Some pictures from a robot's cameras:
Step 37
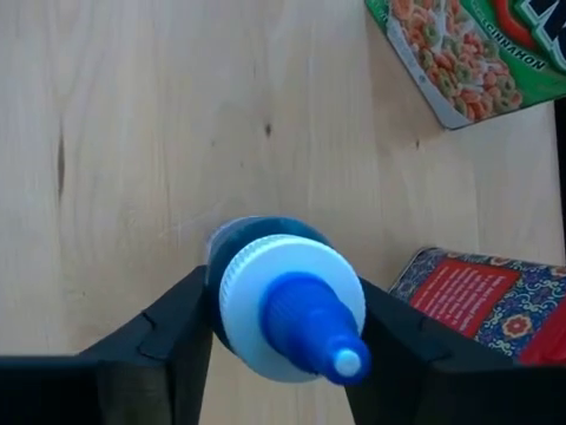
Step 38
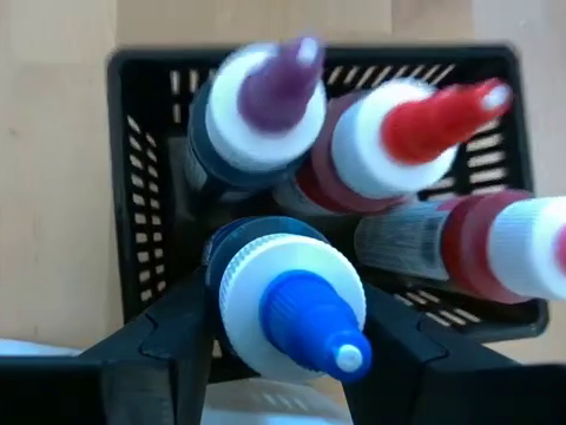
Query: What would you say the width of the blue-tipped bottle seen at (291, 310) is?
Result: Approximately 2.7cm.
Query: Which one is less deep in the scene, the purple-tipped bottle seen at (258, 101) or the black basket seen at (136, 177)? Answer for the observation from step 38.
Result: The purple-tipped bottle, I think.
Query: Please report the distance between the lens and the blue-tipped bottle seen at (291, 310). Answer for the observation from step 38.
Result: I'd estimate 6.1cm.
